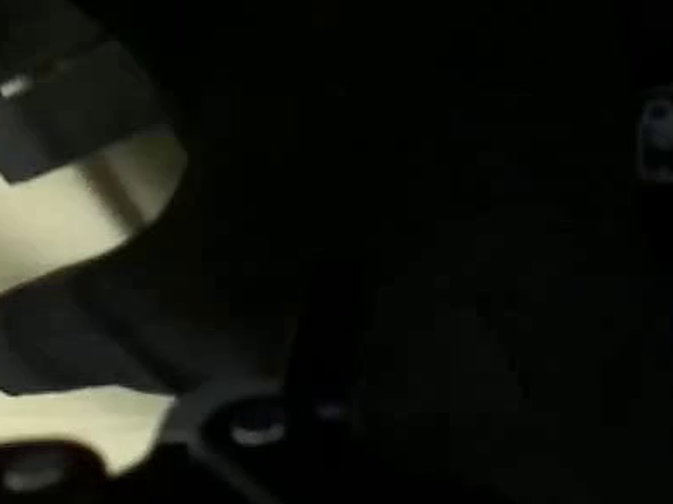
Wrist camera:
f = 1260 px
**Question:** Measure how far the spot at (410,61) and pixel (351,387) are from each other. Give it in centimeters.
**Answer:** 5.5 centimetres

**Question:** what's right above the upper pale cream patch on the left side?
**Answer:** A dark grey band sits directly above it.

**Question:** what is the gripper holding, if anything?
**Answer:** can't tell, too dark to see

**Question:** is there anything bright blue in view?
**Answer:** No, nothing bright blue is visible.

